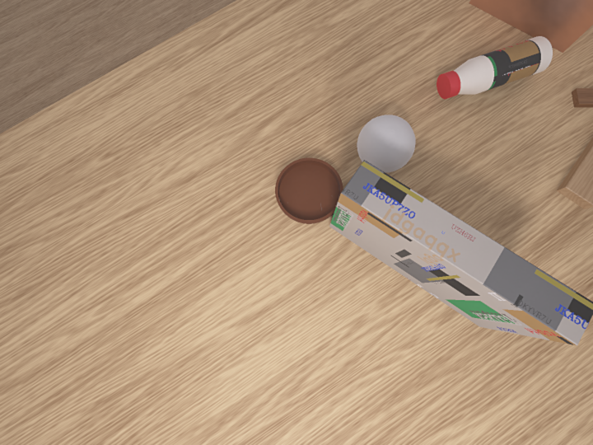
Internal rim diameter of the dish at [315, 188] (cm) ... 7.4
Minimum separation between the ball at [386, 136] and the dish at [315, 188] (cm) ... 3.1
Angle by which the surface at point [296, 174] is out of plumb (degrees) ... 90
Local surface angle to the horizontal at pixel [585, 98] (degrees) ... 0
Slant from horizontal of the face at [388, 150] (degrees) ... 38
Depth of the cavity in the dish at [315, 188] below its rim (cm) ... 1.0
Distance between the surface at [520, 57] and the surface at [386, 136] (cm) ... 20.1
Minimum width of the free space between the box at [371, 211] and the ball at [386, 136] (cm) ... 4.4
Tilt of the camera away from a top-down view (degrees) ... 12
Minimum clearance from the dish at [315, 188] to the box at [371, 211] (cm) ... 0.4
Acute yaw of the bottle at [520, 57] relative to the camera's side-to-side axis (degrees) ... 19
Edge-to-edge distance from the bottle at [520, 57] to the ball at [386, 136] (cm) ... 7.4
